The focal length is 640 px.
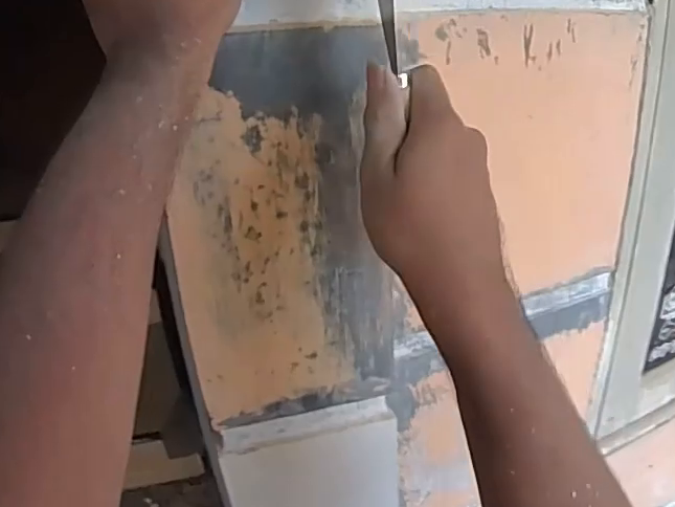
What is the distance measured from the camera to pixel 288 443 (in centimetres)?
53.0

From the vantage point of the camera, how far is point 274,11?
0.372 metres

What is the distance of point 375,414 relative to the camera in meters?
0.561

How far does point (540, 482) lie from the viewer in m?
0.331

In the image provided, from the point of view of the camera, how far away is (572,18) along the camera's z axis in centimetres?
52.4

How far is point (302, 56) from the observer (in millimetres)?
388

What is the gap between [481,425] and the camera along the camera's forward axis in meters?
0.343

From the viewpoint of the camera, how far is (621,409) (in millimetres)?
867

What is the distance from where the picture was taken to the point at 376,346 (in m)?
0.512

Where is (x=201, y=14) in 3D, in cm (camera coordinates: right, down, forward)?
(-7.4, -11.9, 31.2)
